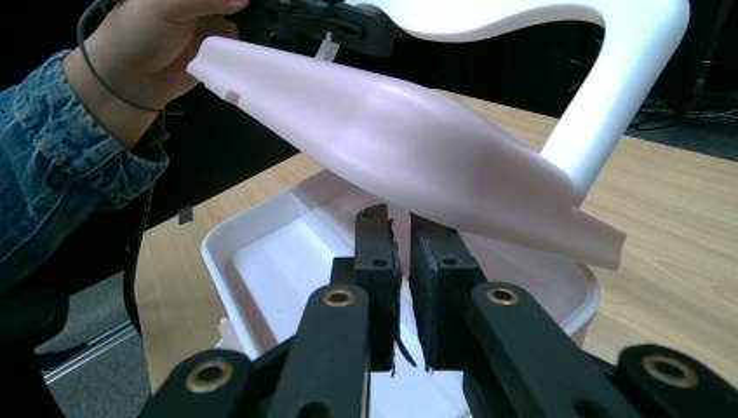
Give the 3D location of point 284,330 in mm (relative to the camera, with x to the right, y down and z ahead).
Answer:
(-50, 73, 226)

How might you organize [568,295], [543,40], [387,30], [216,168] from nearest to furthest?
[568,295] → [387,30] → [216,168] → [543,40]

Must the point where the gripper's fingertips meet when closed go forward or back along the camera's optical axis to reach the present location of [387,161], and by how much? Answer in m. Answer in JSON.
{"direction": "back", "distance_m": 0.030}

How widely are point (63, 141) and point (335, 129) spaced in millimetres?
268

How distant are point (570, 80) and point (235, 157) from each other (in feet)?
4.660

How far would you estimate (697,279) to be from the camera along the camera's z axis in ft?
1.009

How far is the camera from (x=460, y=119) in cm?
8.0

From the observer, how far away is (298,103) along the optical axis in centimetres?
9.8

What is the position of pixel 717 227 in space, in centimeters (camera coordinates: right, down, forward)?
(31.9, 1.7, 34.3)

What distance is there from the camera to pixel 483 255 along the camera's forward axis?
237mm

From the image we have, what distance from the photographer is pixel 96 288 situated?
1574mm

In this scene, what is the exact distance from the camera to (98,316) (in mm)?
1433

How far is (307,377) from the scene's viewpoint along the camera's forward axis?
50mm

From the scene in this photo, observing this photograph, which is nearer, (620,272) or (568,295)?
(568,295)

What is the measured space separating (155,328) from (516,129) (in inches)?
20.78

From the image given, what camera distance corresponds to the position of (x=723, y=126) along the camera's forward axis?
4.870 feet

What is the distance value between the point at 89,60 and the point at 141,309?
0.947 ft

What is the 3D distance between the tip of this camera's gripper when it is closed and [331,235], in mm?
156

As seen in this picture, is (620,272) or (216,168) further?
(216,168)

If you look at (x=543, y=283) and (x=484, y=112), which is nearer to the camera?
(x=543, y=283)

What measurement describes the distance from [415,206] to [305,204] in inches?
9.13

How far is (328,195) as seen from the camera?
31.7 centimetres

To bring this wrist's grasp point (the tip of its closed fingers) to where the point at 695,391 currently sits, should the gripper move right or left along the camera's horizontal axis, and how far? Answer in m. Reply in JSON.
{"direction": "right", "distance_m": 0.034}

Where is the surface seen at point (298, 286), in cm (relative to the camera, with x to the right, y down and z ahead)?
(-4.7, 5.2, 25.3)

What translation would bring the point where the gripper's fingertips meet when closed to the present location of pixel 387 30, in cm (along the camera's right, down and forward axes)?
(0.3, -12.0, 12.8)

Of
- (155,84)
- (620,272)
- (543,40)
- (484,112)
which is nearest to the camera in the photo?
(155,84)

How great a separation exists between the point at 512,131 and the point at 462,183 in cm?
51.9
